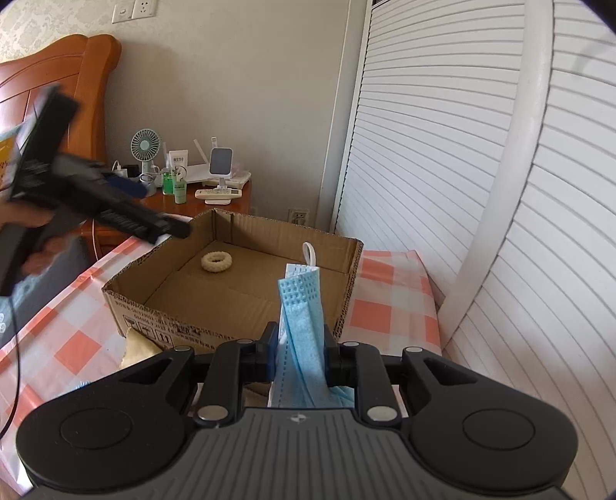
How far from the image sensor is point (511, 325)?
10.50 inches

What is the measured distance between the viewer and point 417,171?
1.783ft

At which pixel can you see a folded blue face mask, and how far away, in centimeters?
(302, 312), 10.9 centimeters

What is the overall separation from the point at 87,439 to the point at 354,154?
0.992m

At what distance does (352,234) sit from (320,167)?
0.311m

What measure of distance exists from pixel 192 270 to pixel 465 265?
0.398 meters

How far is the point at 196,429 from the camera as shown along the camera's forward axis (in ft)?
0.173

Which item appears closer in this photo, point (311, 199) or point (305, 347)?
point (305, 347)

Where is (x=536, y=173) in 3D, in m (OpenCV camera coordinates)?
(0.266, -0.101, 0.225)

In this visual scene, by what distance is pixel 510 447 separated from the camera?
0.120ft

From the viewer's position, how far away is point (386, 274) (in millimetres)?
471

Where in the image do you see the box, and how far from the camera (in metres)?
(239, 323), 0.330 metres

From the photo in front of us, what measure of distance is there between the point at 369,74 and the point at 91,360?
98.8cm

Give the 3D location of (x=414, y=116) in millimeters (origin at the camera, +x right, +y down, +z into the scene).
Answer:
(256, -324, 531)

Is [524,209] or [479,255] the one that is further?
[479,255]

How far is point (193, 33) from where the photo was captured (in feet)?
2.263

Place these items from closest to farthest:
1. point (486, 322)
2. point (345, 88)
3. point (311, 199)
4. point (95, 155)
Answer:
point (486, 322)
point (95, 155)
point (345, 88)
point (311, 199)

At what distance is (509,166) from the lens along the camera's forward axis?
0.261 m

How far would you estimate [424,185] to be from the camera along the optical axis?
52.1cm
